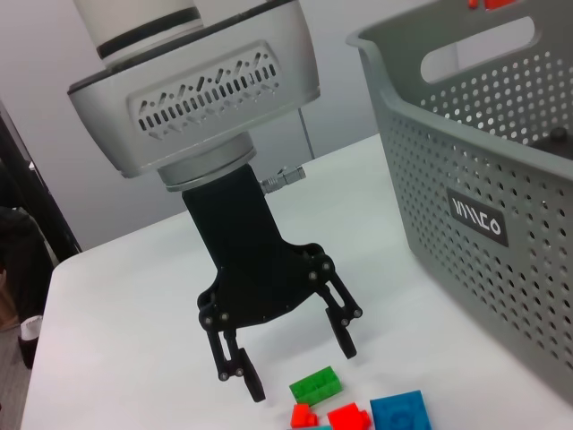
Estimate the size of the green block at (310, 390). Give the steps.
Physical size ≈ 3.1 cm
Edge pixels: (294, 398), (338, 377)
Size in the image = √((338 - 294)² + (398 - 377)²) = 49 px
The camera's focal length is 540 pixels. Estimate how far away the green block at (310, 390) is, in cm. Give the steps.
Depth = focal length · physical size / size in the image = 540 · 3.1 / 49 = 34.2 cm
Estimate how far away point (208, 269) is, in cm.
55.3
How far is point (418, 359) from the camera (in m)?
0.362
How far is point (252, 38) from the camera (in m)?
0.255
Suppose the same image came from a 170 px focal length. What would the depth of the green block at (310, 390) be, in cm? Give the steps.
Depth = focal length · physical size / size in the image = 170 · 3.1 / 49 = 10.8 cm
